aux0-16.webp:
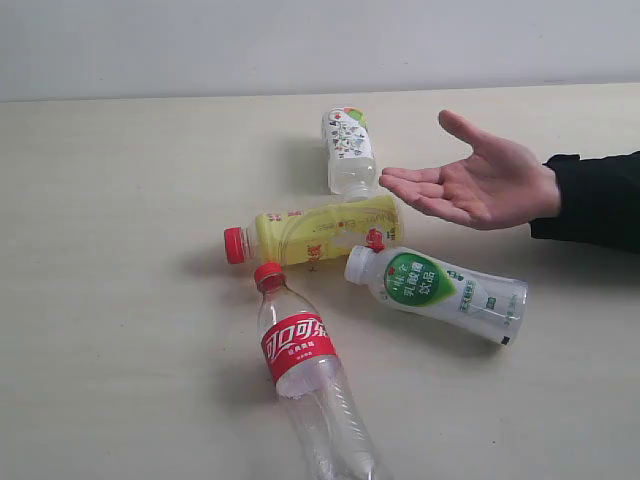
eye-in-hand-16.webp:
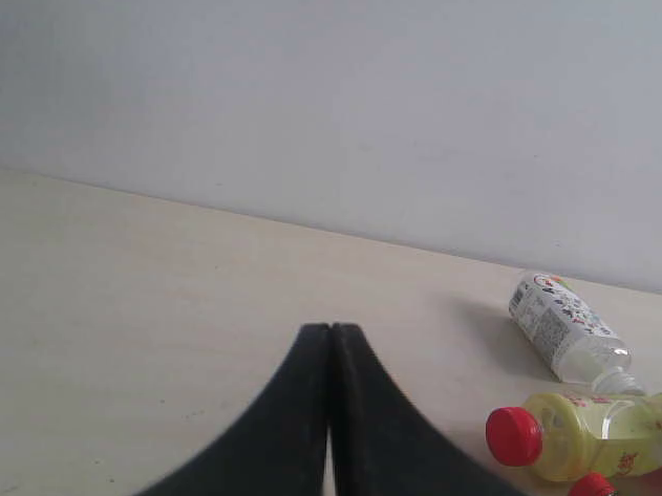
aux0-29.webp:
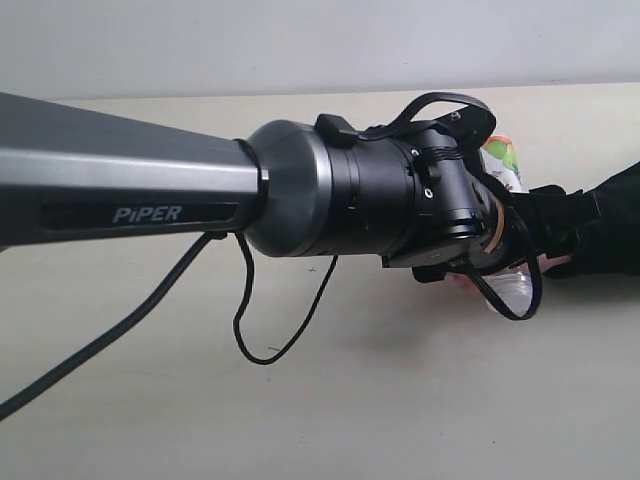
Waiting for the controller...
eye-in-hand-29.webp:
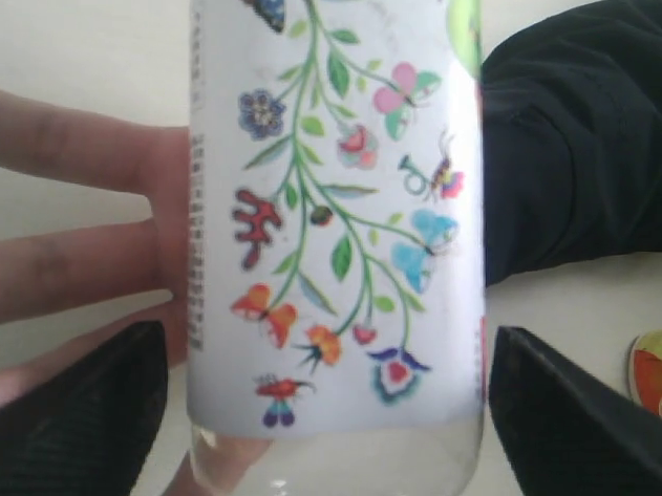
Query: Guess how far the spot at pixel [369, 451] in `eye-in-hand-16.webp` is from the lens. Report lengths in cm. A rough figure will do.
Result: Its depth is about 7 centimeters.
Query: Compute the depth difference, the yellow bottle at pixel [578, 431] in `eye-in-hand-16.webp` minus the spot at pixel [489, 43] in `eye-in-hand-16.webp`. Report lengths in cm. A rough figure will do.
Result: Estimated -26 centimeters.
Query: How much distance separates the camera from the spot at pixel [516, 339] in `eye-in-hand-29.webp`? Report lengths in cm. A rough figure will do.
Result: It's about 11 centimeters away.
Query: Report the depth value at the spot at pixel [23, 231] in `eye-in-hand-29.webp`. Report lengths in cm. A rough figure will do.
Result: About 18 centimeters from the camera.
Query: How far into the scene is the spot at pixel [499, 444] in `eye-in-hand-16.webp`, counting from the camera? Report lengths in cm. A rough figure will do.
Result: 38 centimeters or so.
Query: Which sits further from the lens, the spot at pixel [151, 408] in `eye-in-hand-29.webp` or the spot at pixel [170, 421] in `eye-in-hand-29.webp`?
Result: My answer is the spot at pixel [170, 421] in `eye-in-hand-29.webp`.
